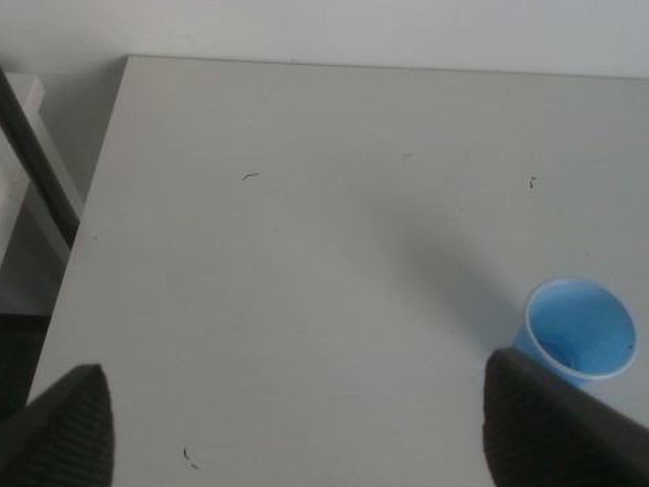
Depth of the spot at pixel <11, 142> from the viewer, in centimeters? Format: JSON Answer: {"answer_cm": 43.1}
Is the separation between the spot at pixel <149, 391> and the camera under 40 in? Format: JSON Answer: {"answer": true}
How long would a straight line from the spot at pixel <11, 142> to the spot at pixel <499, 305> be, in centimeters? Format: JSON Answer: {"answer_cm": 39.4}
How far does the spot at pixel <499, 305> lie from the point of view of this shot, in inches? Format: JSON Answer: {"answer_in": 19.9}
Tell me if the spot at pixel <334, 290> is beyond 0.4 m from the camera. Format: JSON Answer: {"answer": true}
